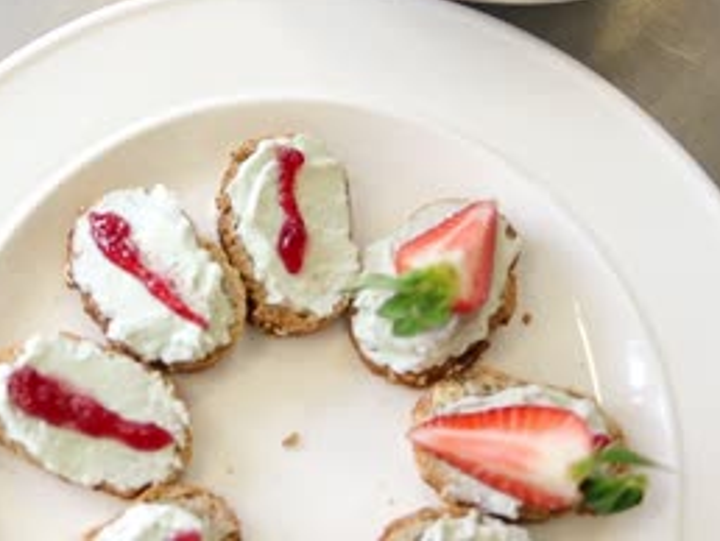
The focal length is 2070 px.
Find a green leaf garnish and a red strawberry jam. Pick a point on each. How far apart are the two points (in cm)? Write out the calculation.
Green leaf garnish: pixel (417, 296), depth ~ 54.8 cm
Red strawberry jam: pixel (79, 411), depth ~ 55.3 cm
Offset in the image plane ~ 9.5 cm
Depth offset = 55.3 - 54.8 = 0.5 cm
Total distance = sqrt(offset in the image plane**2 + depth offset**2) = sqrt(9.5**2 + 0.5**2) = 9.5 cm
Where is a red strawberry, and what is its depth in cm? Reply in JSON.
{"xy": [537, 458], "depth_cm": 54.2}
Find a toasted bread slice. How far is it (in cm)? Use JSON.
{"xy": [107, 394], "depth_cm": 55.5}
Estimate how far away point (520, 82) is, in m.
0.582
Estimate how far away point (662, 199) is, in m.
0.572
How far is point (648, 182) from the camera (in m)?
0.573
